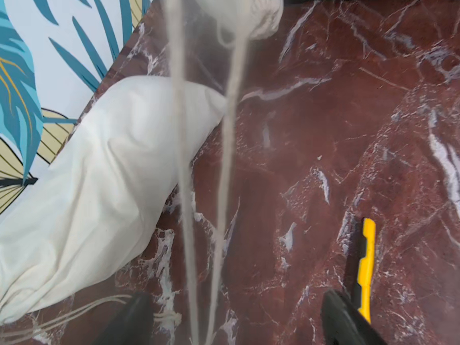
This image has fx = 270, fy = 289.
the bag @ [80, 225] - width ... 115 mm.
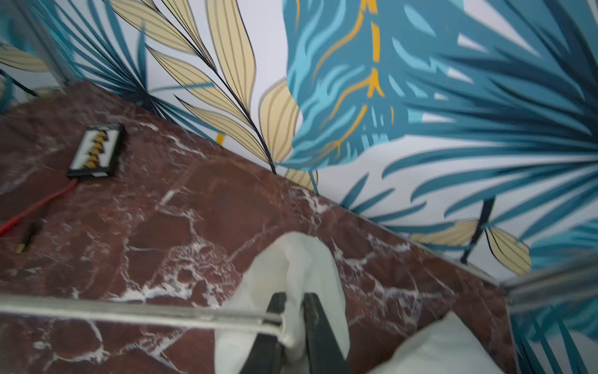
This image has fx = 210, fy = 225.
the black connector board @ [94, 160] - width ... 78 mm.
